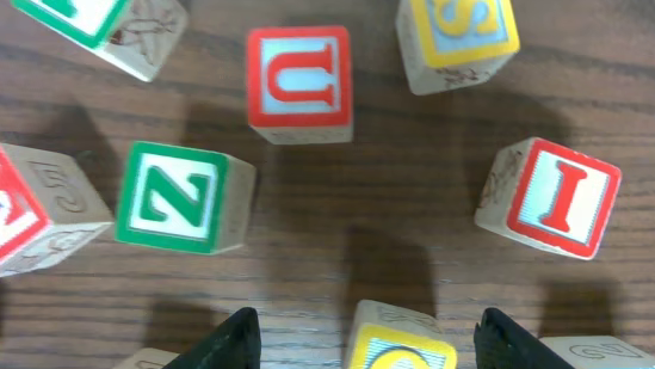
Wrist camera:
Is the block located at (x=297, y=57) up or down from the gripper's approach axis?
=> Shift up.
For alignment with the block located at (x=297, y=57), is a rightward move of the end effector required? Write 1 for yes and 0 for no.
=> 0
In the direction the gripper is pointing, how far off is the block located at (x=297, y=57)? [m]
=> The block located at (x=297, y=57): 0.050m.
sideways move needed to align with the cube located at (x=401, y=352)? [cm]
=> Roughly 1.1cm right for the cube located at (x=401, y=352).
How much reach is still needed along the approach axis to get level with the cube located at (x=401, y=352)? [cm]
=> Something like 0.9cm.
